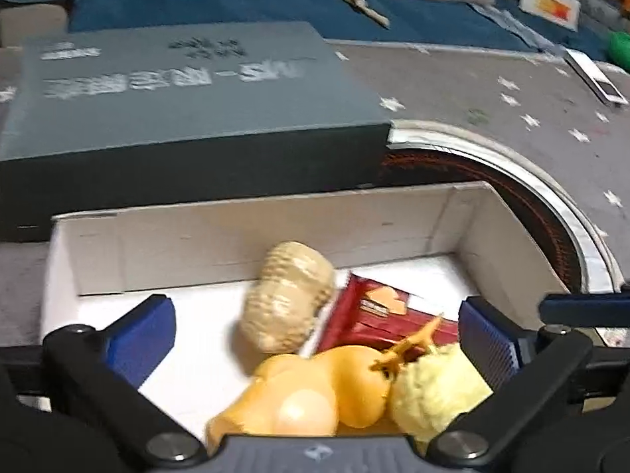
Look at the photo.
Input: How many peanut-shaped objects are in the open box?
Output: There is one peanut-shaped object.
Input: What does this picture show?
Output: A gripper is positioned over an open white box holding a few toy-like objects and a packet, with a dark closed box behind it on a star-patterned surface.
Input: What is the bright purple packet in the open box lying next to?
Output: The packet is red, not purple.
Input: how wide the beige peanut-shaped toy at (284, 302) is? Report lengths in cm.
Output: 4.0
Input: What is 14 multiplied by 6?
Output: 84
